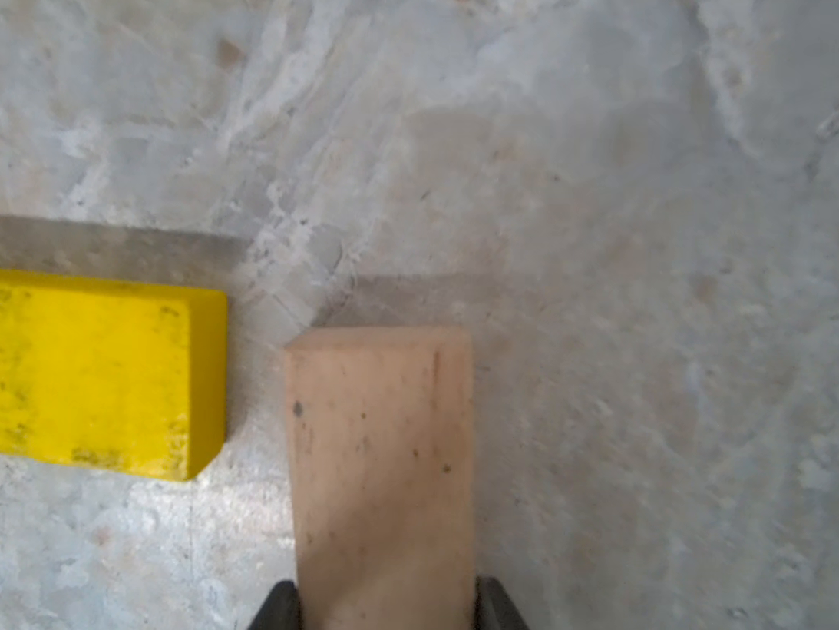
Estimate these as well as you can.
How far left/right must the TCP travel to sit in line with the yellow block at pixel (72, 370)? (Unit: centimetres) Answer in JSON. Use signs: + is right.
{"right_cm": -5.3}
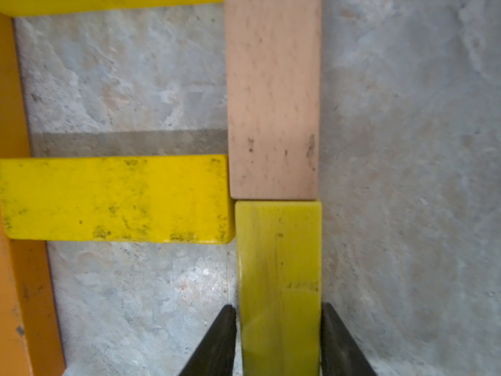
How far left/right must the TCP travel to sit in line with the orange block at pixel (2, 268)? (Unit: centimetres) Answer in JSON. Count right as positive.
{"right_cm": -11.3}
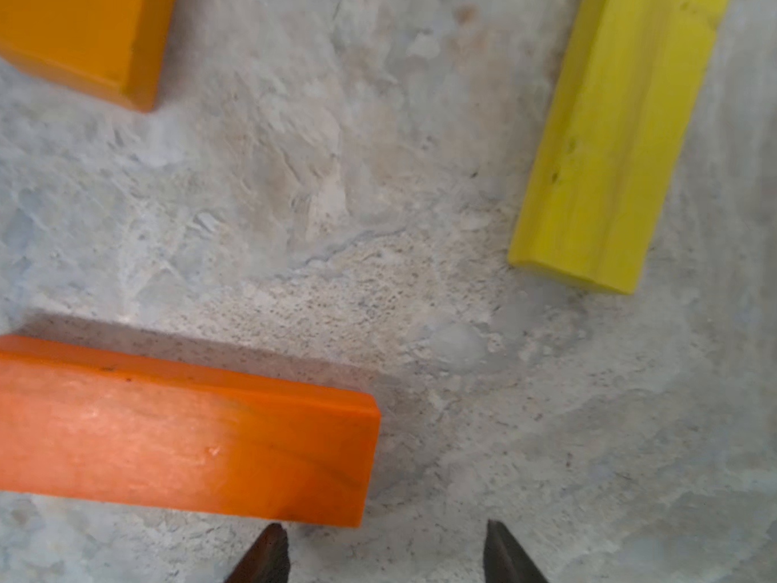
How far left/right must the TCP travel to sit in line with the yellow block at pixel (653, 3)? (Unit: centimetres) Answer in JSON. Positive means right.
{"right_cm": 6.3}
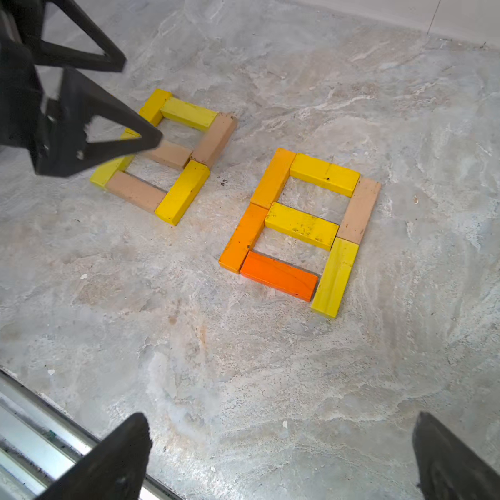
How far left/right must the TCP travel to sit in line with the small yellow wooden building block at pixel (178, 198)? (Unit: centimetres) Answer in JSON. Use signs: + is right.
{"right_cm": -13.4}
